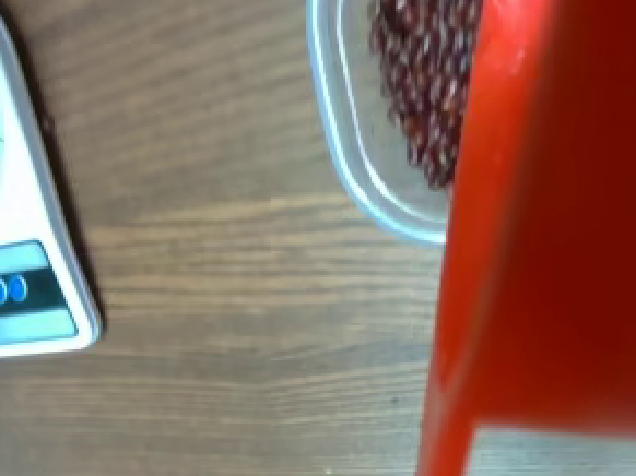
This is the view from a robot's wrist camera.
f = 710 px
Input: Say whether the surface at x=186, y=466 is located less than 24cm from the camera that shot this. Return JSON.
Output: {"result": false}
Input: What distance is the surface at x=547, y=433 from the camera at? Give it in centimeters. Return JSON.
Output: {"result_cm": 30.8}
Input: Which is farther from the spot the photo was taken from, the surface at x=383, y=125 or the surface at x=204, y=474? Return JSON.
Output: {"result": "surface at x=204, y=474"}
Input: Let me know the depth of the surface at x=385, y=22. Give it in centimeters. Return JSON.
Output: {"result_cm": 26.0}
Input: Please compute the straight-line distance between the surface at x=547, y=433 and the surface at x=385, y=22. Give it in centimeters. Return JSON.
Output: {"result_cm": 19.0}
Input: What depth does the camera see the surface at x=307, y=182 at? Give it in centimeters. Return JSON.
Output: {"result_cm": 33.4}
